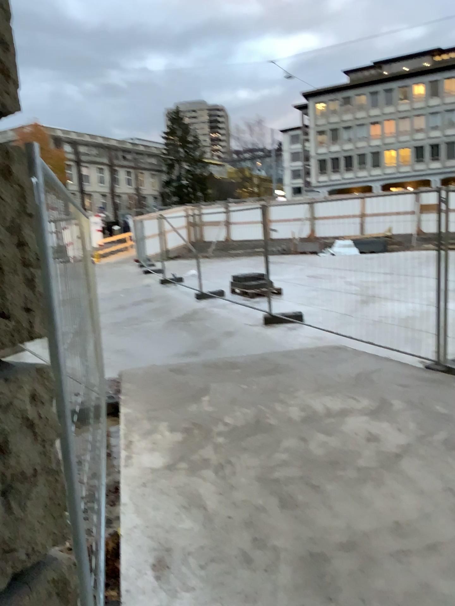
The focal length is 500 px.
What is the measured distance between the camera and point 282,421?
390 centimetres

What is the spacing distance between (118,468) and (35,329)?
2.41 meters

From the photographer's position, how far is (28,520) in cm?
116

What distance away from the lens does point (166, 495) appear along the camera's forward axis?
2836 mm

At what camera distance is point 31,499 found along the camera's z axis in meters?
1.17

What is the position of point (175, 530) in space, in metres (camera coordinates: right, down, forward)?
(-0.25, 1.15, 2.46)

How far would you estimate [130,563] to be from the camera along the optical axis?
7.32 ft

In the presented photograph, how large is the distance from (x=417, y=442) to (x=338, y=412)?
2.53ft

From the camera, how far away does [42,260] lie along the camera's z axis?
1.25 m

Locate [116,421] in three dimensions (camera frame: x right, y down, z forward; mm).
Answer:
(-937, 1063, 4270)

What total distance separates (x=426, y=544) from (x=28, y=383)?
195cm

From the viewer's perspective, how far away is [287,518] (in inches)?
98.7

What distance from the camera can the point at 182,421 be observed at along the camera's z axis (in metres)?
4.07

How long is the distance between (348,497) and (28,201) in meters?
2.31

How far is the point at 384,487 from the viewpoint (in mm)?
2771

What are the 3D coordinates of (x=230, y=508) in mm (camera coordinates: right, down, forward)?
(18, 1110, 2623)

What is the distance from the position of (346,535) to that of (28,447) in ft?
5.73
